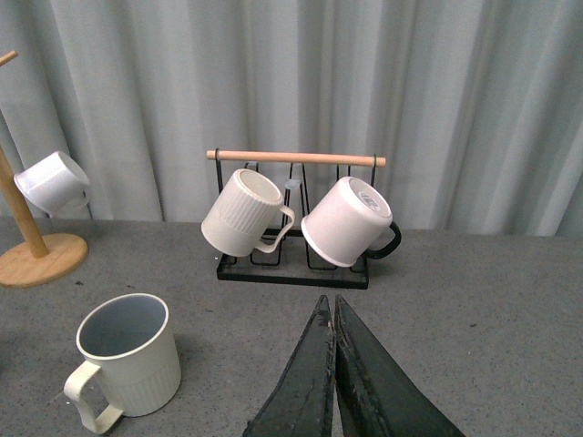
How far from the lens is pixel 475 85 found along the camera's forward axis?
0.577m

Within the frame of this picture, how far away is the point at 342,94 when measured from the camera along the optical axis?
0.602m

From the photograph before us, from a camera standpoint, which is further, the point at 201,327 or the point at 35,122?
the point at 35,122

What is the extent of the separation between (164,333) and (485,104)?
0.595 metres

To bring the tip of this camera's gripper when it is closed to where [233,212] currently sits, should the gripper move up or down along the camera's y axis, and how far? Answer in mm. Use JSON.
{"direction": "up", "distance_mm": 36}

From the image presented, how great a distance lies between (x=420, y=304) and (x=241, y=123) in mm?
401

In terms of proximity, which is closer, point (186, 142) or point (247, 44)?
point (247, 44)

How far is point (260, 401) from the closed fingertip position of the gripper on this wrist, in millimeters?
324

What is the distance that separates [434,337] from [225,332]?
0.263 m

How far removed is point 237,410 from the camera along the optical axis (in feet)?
1.208

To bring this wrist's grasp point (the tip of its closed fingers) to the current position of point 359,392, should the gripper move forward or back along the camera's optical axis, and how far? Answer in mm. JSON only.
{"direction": "back", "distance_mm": 32}

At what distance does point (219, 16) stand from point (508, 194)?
55.9 centimetres

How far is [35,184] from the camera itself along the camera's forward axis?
50.4cm

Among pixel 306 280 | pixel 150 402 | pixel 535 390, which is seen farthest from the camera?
pixel 306 280

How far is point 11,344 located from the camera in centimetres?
44.0

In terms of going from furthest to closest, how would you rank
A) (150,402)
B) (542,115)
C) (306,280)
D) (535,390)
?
(542,115), (306,280), (535,390), (150,402)

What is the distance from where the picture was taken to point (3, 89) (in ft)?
1.816

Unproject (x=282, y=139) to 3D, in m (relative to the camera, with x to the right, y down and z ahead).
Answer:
(-0.016, -0.142, 0.618)

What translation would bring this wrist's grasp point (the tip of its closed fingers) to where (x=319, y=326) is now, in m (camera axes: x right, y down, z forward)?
(-0.002, 0.001, -0.017)

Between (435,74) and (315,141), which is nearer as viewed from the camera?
(435,74)

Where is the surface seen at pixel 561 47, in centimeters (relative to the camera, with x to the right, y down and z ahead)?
(38.4, -25.0, 51.3)

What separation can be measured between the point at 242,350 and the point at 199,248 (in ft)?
0.777

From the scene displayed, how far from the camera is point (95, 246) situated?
621 mm

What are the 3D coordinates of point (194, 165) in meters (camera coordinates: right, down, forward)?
(-0.170, -0.101, 0.632)

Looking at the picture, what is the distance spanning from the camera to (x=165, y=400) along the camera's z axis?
367mm

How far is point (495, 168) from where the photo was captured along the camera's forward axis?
0.628 metres

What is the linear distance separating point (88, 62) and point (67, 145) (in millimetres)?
175
